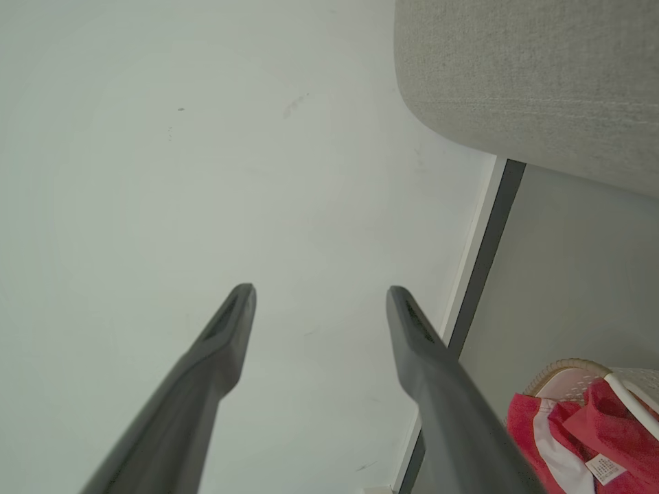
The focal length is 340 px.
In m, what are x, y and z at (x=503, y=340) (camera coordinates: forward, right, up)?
(0.657, 0.348, -0.188)

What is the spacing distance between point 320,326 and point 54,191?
1.697 ft

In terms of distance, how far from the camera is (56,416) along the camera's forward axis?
66.2cm

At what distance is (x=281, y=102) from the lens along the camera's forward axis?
1.716 ft

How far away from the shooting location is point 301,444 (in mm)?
829

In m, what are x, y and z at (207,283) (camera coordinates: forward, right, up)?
(0.614, -0.229, -0.069)

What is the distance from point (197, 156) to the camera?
0.530 m

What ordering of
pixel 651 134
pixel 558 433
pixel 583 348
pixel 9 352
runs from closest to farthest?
pixel 651 134, pixel 558 433, pixel 583 348, pixel 9 352

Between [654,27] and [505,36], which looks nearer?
[654,27]

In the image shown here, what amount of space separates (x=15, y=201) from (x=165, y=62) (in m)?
0.320

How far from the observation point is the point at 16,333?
1.901ft

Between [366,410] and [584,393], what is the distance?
537 millimetres

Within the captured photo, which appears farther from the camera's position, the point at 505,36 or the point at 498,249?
the point at 498,249

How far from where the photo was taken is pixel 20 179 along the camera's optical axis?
492mm

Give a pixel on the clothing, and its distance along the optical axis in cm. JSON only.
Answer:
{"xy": [608, 439], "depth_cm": 29.1}

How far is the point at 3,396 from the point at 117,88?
66.0 cm

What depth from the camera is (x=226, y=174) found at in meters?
0.548

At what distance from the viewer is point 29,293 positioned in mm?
559
